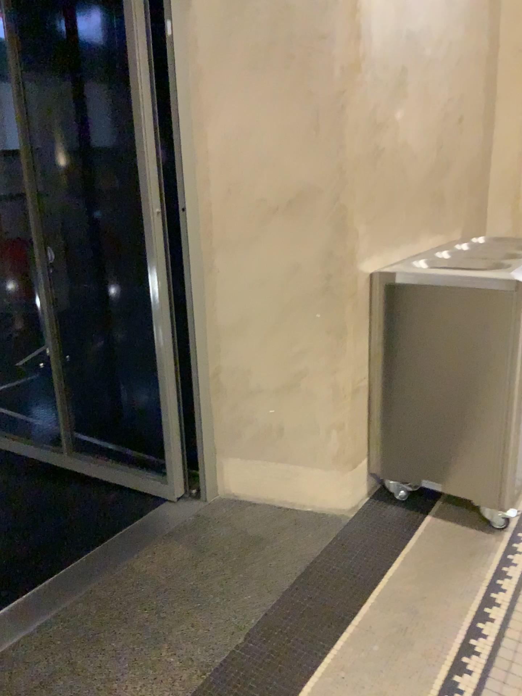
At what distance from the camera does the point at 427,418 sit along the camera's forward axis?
2.30 m

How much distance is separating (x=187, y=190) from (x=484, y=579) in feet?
5.80

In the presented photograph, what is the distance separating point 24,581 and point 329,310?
1492mm

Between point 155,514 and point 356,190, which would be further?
point 155,514

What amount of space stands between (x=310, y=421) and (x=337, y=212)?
0.85m

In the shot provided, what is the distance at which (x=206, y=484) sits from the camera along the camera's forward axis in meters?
2.62

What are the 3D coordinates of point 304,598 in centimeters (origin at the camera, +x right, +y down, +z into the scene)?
(15, 86, 194)

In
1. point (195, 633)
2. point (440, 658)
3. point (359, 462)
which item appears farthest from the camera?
point (359, 462)

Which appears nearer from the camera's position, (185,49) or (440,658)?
(440,658)

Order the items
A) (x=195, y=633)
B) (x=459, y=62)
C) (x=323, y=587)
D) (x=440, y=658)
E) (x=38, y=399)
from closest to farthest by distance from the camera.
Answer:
1. (x=440, y=658)
2. (x=195, y=633)
3. (x=323, y=587)
4. (x=459, y=62)
5. (x=38, y=399)

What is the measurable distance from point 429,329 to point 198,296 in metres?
0.92

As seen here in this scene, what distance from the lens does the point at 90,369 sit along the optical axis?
9.16 ft

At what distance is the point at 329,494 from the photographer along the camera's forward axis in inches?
96.0

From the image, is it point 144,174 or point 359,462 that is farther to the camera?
point 359,462

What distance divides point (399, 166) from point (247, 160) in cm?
65

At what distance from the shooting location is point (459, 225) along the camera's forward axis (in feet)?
10.2

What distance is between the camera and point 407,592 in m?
1.94

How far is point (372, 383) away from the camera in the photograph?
7.60 feet

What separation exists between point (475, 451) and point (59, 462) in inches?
77.8

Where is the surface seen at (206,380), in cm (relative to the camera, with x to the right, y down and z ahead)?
(-23, 17, 246)

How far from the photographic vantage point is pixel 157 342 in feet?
7.89

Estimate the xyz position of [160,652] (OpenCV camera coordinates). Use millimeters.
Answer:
(-301, 943, 1749)

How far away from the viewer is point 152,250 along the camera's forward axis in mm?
2271
